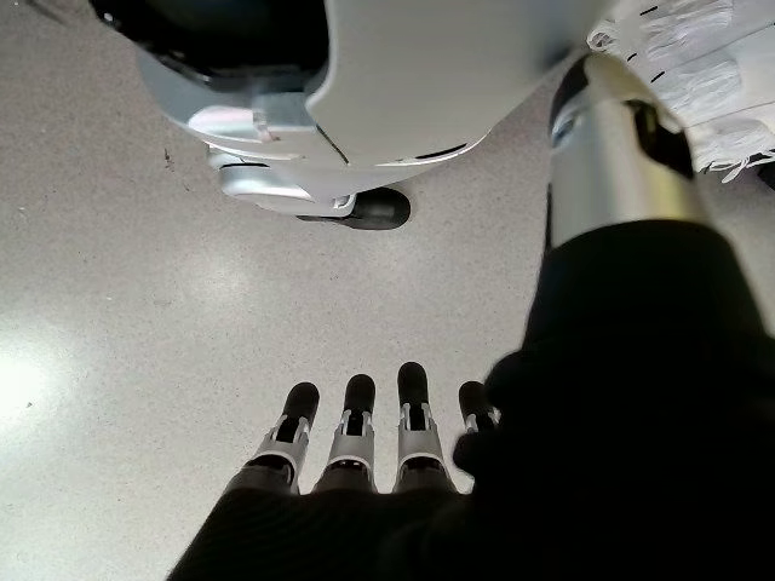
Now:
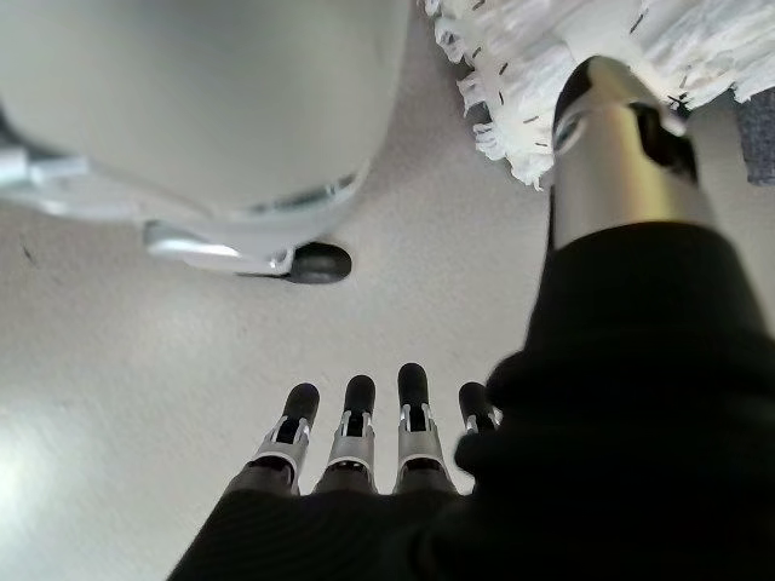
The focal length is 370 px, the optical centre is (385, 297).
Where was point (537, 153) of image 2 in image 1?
hidden
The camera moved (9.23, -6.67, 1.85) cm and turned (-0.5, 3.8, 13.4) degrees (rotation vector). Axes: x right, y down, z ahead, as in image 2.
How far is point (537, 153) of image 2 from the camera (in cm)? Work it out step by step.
Same point in image 1: hidden, so can't triangulate
Depth: about 55.0 cm
